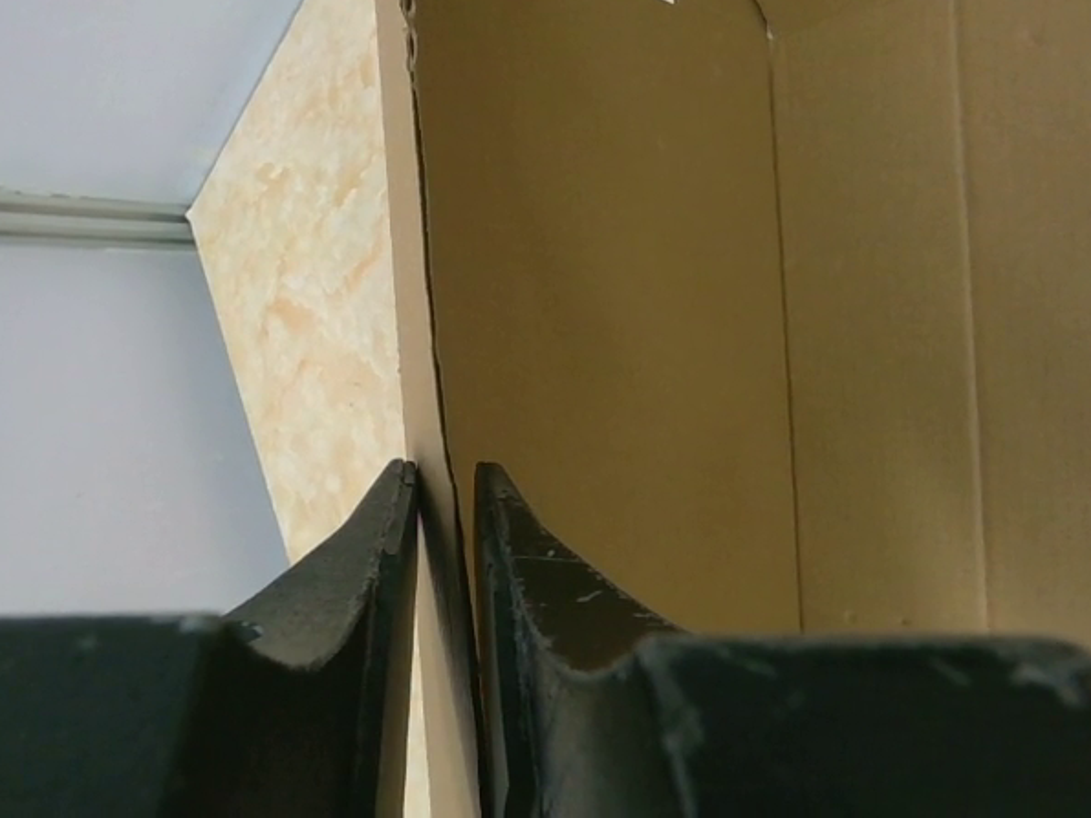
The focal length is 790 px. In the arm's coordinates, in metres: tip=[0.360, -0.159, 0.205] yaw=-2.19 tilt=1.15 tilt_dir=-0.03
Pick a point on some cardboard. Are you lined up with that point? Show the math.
Cardboard: pixel (802, 194)
Spot straight below the gripper: (869, 434)
Offset right in the picture: about -0.020 m
Offset up in the picture: about 0.084 m
Picture right, in the arm's axes = (cos(yaw), sin(yaw)) = (cos(-2.19), sin(-2.19)) = (-0.580, -0.814)
Picture up, in the arm's axes = (-sin(yaw), cos(yaw)) = (0.814, -0.580)
Move = offset right * picture right + offset up * picture up = -0.020 * (-0.580, -0.814) + 0.084 * (0.814, -0.580) = (0.080, -0.032) m
New position = tip + move = (0.360, -0.159) + (0.080, -0.032) = (0.440, -0.191) m
Distance to move = sqrt(0.080^2 + (-0.032)^2) = 0.086 m
Lined up (within 0.02 m)? 0.086 >= 0.02, so no
